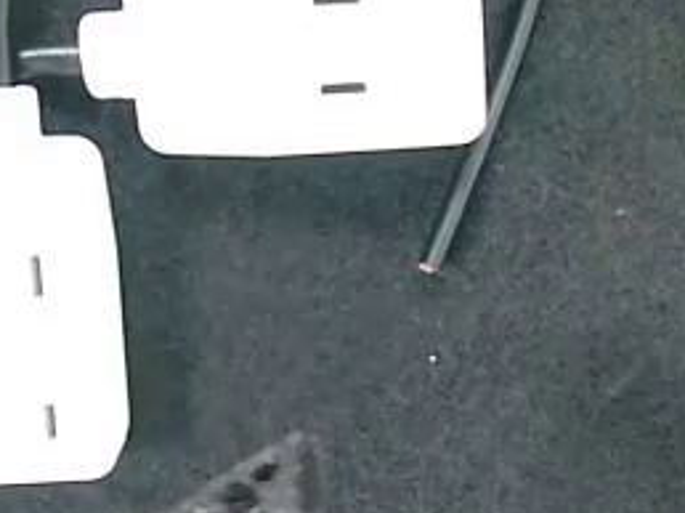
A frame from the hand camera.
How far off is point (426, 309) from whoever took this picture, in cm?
about 19.6 centimeters
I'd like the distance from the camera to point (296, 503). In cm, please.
about 12.2 centimeters
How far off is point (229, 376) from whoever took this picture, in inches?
about 7.7 inches
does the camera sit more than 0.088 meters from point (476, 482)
yep
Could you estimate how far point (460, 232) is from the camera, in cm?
about 19.4 centimeters
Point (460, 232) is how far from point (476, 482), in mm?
about 43 millimeters
